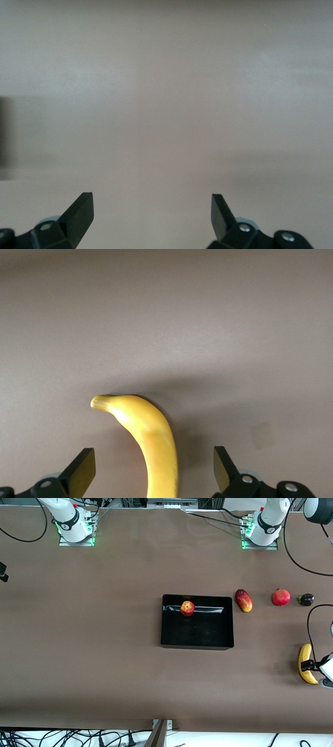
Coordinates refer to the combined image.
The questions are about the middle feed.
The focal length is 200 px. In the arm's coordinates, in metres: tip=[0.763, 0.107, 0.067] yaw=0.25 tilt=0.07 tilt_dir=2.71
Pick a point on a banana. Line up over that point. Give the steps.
Banana: pixel (154, 443)
Spot straight below the gripper: (161, 432)
Error right in the image ≈ -0.007 m
Error up in the image ≈ -0.011 m
Image right, in the arm's axes = (cos(yaw), sin(yaw)) = (cos(0.25), sin(0.25)) = (0.969, 0.247)
Image up, in the arm's axes = (-sin(yaw), cos(yaw)) = (-0.247, 0.969)
Move = error right × image right + error up × image up = -0.007 × (0.969, 0.247) + (-0.011) × (-0.247, 0.969) = (-0.004, -0.012) m
Goal = tip + move = (0.763, 0.107) + (-0.004, -0.012) = (0.759, 0.095) m
Distance to move = √((-0.004)² + (-0.012)²) = 0.013 m
Lined up to begin with (within 0.02 m)? 0.013 < 0.02, so yes
